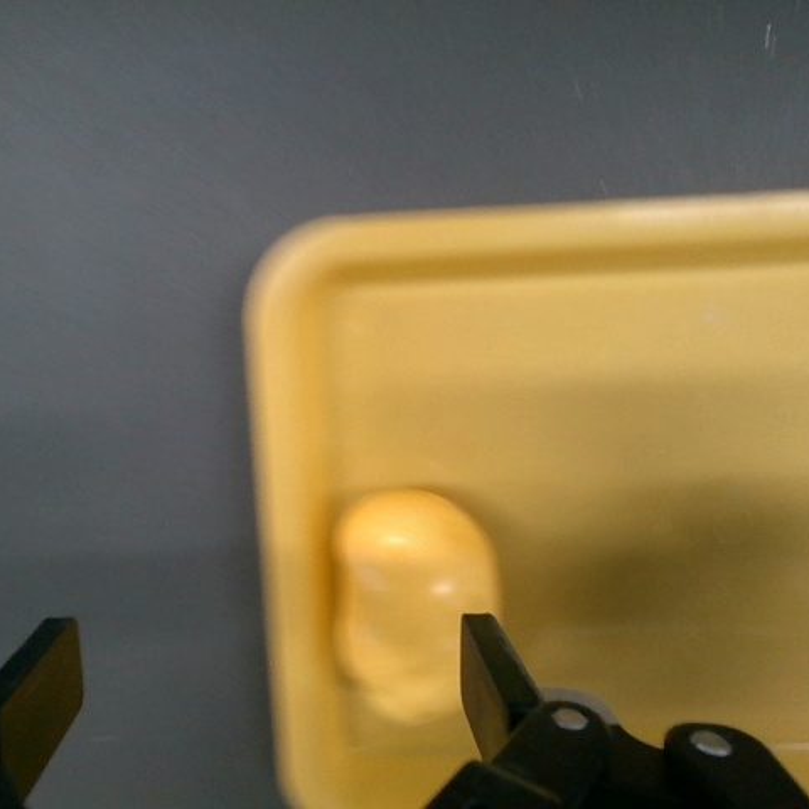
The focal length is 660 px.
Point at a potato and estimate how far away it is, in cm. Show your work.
Position in the image: (410, 599)
Edge pixels: (414, 490), (419, 723)
Apparent span = √((419 - 414)² + (723 - 490)²) = 233 px
Actual span ≈ 8.7 cm
Distance from the camera = focal length · actual span / apparent span = 660 · 8.7 / 233 = 24.6 cm
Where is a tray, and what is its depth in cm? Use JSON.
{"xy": [275, 337], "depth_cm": 24.6}
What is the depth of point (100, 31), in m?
0.252
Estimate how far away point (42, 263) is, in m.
0.270
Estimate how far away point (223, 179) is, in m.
0.260
